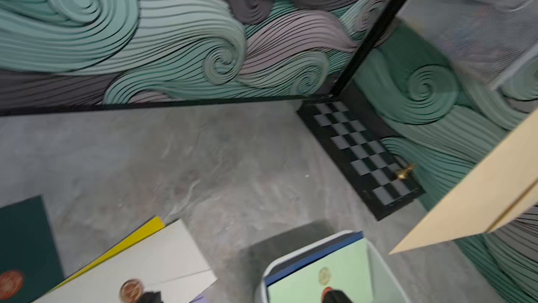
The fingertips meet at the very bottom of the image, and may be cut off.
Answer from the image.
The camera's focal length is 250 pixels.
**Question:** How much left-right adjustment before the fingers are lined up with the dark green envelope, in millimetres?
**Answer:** left: 320

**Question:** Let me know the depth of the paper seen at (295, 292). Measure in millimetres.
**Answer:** 355

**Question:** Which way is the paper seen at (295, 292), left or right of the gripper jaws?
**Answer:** right

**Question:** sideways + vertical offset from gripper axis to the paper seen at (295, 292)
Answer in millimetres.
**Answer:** right: 75, then down: 232

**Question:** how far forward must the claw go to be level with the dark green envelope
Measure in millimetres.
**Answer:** 183

